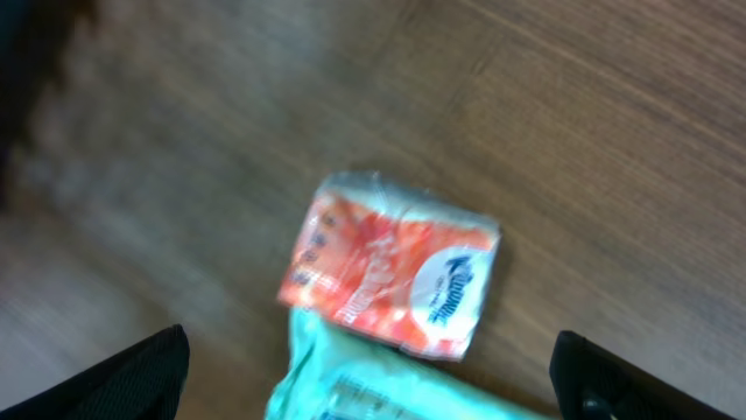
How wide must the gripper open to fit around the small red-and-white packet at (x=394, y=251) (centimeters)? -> 7.1 cm
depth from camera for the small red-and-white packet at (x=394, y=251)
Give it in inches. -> 5.4 in
